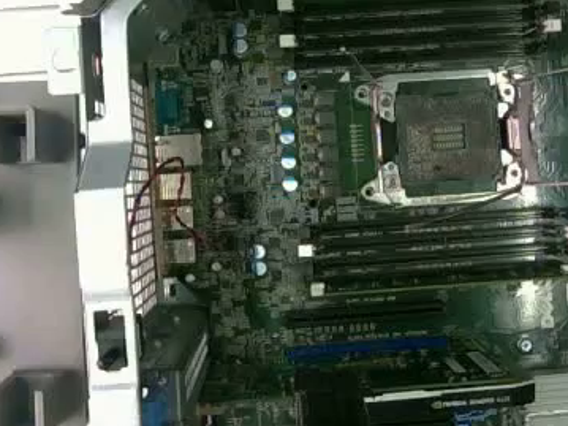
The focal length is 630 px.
Operator: Camera distance of the socket @ (445, 138)? No need to be exact.
Robot: 36 centimeters.
Operator: Please report the distance between the lens and the spot at pixel (296, 81). No need to be exact.
Robot: 35 centimeters.
Operator: Quick check: how far is the spot at pixel (486, 21) from the socket @ (445, 138)? No need to be exact.
Robot: 7 centimeters.
Operator: From the camera, how far is the spot at pixel (325, 87)? No need to be exact.
Robot: 36 centimeters.
Operator: The spot at pixel (325, 87) and the spot at pixel (503, 314): distance? No need to be exact.
Robot: 17 centimeters.
Operator: From this vantage point, how far off is the spot at pixel (486, 21)? No need to be exact.
Robot: 35 centimeters.
Operator: What's the distance to the spot at pixel (503, 314) from the camera position? No need to be exact.
Robot: 36 centimeters.
